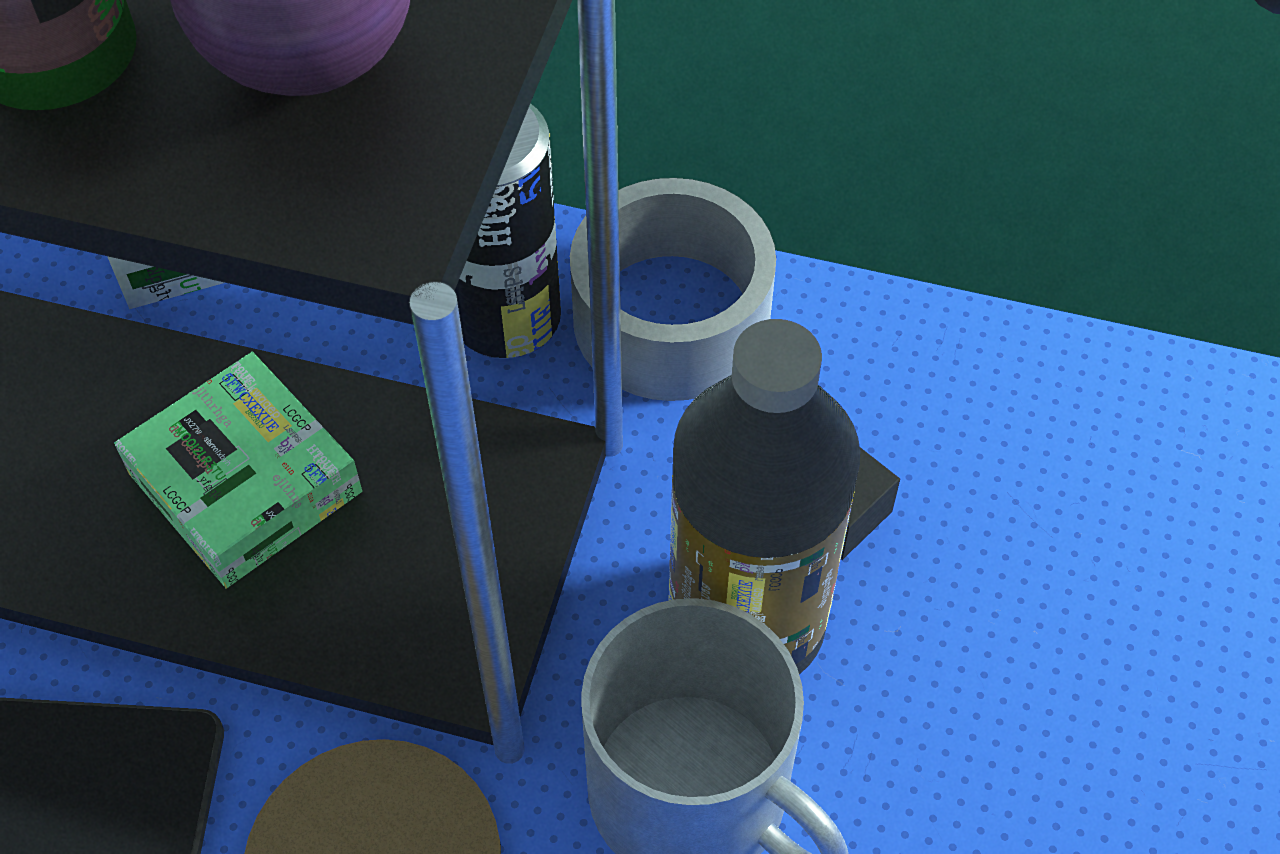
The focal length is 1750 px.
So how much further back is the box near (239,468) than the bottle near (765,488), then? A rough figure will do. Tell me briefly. In this image, the box near (239,468) is behind the bottle near (765,488) by roughly 14 cm.
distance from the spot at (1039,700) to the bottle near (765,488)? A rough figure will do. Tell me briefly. The estimated distance from the bottle near (765,488) to the spot at (1039,700) is 20 cm.
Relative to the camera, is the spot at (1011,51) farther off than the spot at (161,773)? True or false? True
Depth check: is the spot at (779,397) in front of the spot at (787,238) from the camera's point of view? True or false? True
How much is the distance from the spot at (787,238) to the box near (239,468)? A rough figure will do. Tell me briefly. A string stretched from the spot at (787,238) to the box near (239,468) would measure 73 cm.
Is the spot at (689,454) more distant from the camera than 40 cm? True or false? True
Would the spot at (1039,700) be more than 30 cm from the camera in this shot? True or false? True
